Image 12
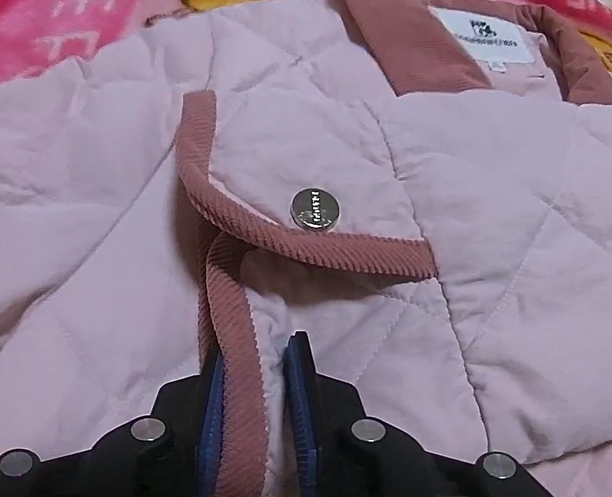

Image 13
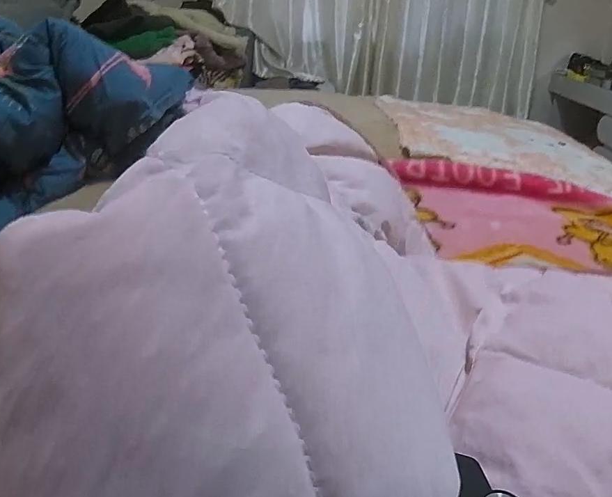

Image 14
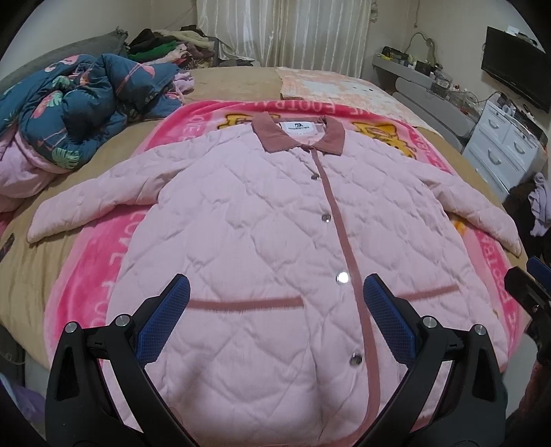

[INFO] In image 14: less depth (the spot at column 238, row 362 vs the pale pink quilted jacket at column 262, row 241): spot at column 238, row 362
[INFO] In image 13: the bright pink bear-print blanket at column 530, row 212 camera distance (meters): 0.61
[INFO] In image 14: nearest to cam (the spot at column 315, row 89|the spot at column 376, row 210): spot at column 376, row 210
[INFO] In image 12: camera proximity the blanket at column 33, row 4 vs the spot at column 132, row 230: spot at column 132, row 230
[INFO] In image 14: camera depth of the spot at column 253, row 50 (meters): 2.00
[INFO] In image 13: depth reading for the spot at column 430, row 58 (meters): 2.52
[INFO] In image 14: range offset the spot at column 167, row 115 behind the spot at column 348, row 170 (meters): 0.23
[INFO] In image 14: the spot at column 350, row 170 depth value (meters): 0.40
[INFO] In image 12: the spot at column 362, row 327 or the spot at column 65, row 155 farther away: spot at column 65, row 155
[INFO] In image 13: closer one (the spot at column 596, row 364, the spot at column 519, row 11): spot at column 596, row 364
